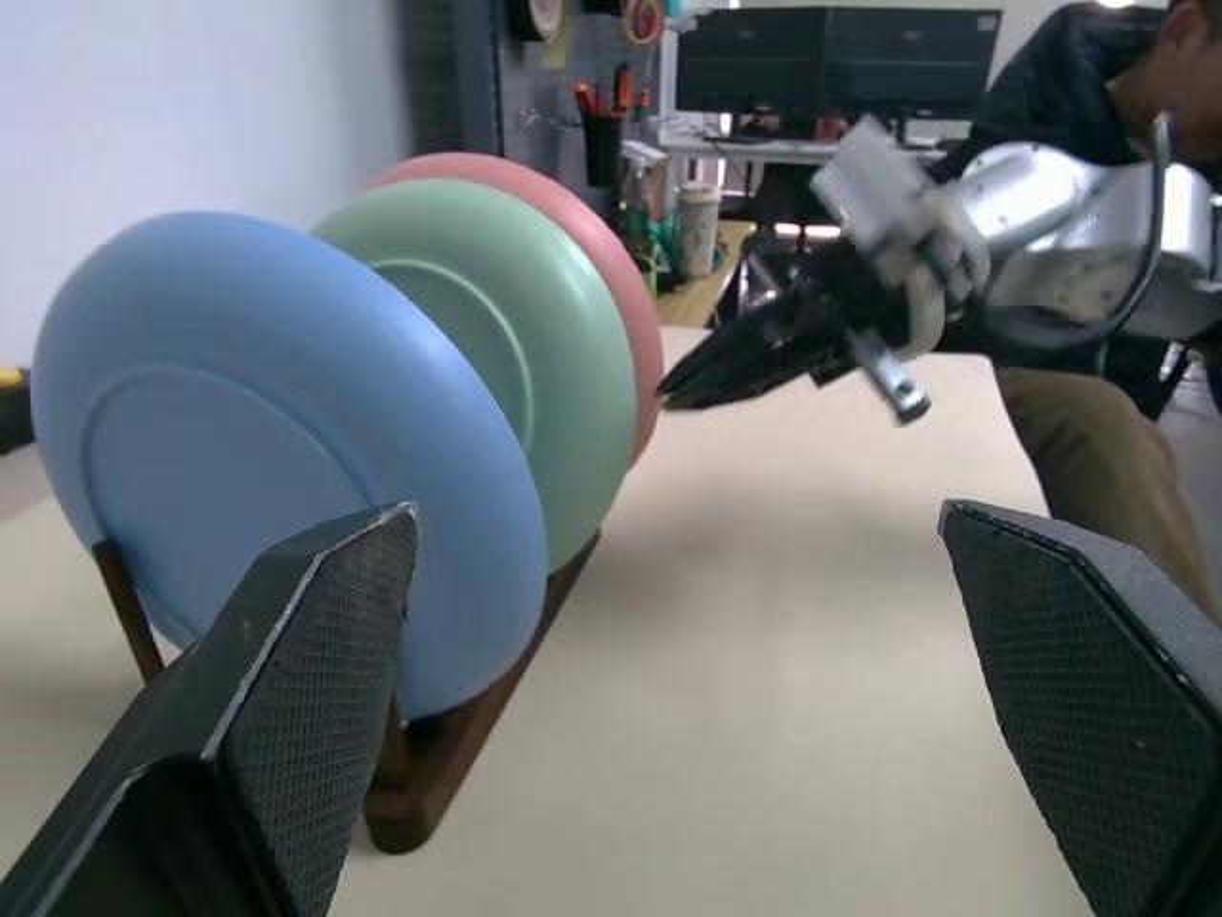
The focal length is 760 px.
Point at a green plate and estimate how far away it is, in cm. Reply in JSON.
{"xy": [482, 262], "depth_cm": 28.8}
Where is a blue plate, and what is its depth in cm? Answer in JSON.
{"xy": [239, 390], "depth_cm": 20.3}
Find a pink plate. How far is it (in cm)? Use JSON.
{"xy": [506, 176], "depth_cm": 30.7}
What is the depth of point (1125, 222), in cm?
32.7
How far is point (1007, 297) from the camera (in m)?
0.354
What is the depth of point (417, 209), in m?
0.293
